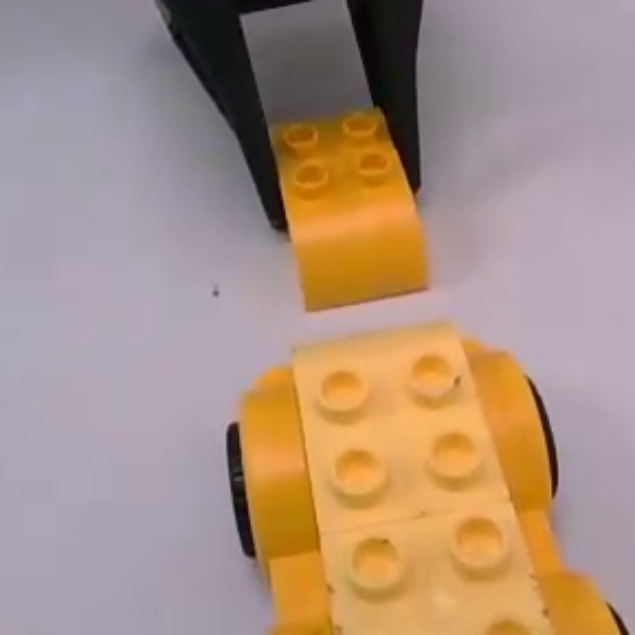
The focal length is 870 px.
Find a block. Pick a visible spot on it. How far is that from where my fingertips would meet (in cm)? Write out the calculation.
Where the fingertips would meet: at (382, 580), depth ≈ 9.5 cm
Block: at (352, 209), depth ≈ 21.2 cm
Ahead = object depth - fingertip depth = 21.2 - 9.5 = 11.7 cm
Right of the fingertips ≈ -0.7 cm
Down from the fingertips ≈ -4.8 cm
Total distance = √(ahead² + right² + down²) = √(11.7² + (-0.7)² + (-4.8)²) = 12.7 cm
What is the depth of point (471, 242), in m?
0.231
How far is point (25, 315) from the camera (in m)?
0.219
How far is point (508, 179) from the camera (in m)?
0.247
